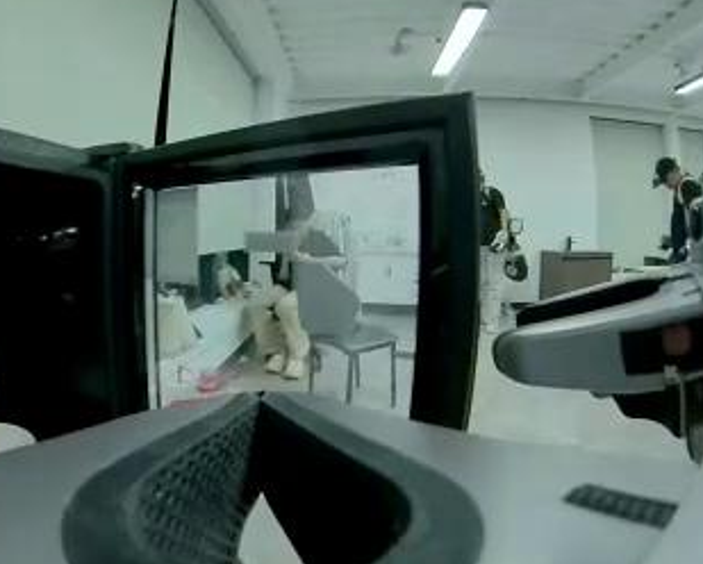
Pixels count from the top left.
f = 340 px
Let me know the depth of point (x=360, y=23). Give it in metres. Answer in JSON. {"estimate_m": 3.017}
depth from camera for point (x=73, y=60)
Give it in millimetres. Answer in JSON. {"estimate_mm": 877}
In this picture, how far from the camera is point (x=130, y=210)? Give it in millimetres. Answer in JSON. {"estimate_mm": 344}
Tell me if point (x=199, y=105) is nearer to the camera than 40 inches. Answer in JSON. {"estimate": false}
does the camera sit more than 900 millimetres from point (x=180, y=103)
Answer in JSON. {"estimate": true}
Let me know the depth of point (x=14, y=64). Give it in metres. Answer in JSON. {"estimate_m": 0.620}
